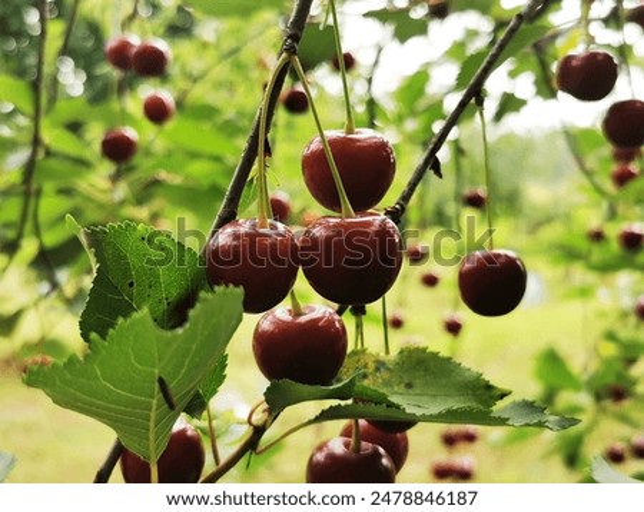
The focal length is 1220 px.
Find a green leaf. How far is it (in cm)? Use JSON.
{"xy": [143, 368], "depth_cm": 22.2}
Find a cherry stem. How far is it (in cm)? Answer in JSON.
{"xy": [262, 148], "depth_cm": 24.6}
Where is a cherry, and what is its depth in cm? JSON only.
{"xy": [351, 258], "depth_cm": 25.4}
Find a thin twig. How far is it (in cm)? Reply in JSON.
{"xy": [109, 464], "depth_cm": 26.2}
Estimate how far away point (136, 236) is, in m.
0.24
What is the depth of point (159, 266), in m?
0.24
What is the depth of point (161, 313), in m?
0.24
